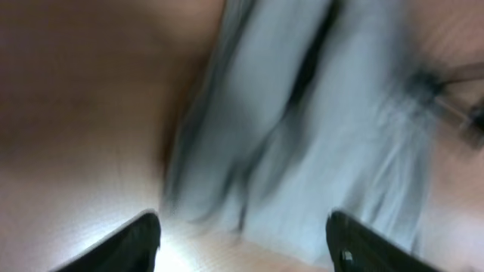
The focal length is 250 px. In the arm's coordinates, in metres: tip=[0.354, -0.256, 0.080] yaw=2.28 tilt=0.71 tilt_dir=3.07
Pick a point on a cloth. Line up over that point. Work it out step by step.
Cloth: pixel (284, 159)
Where the gripper would land: (175, 186)
Gap right in the picture ~ 0.094 m
Gap up in the picture ~ 0.016 m
Picture right, in the arm's axes = (cos(yaw), sin(yaw)) = (cos(2.28), sin(2.28)) = (-0.651, 0.759)
Picture up, in the arm's axes = (-sin(yaw), cos(yaw)) = (-0.759, -0.651)
Move = gap right * picture right + gap up * picture up = 0.094 * (-0.651, 0.759) + 0.016 * (-0.759, -0.651) = (-0.073, 0.061) m
New position = tip + move = (0.354, -0.256) + (-0.073, 0.061) = (0.281, -0.195) m
Length of the move = sqrt((-0.073)**2 + 0.061**2) = 0.095 m
Lined up before the move (within 0.02 m)? 0.095 >= 0.02, so no
